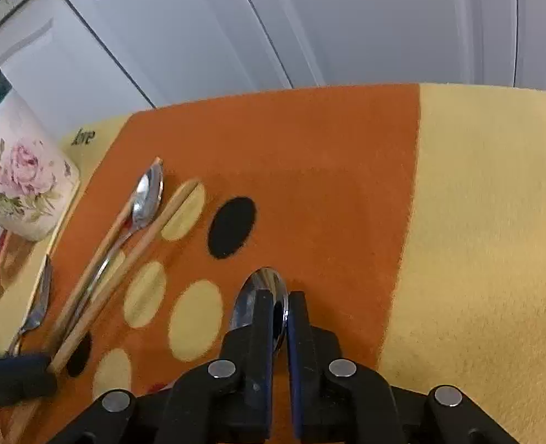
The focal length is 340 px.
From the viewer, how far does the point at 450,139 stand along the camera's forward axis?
0.493 ft

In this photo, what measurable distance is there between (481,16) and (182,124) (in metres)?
0.465

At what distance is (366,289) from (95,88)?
853mm

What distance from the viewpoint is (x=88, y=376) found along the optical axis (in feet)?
0.536

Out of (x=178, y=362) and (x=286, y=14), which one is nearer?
(x=178, y=362)

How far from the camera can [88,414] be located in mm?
58

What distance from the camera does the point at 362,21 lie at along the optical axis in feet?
1.552

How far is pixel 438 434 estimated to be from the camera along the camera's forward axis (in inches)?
2.20

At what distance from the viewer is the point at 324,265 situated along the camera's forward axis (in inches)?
5.73

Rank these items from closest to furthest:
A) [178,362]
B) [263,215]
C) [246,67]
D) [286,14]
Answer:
[178,362] → [263,215] → [286,14] → [246,67]

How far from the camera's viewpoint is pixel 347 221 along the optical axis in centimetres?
15.2

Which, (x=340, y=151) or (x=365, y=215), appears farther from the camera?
(x=340, y=151)

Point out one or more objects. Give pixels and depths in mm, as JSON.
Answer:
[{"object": "pink-handled spoon", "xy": [265, 280], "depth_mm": 132}, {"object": "floral utensil cup", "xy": [10, 177], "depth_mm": 211}, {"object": "mat", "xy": [517, 210], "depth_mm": 119}]

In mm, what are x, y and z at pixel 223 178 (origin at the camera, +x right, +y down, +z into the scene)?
(-29, -26, 199)

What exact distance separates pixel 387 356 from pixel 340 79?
23.55 inches

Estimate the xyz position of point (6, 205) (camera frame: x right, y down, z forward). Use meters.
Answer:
(-0.223, -0.012, 0.219)

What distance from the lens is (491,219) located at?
123 mm
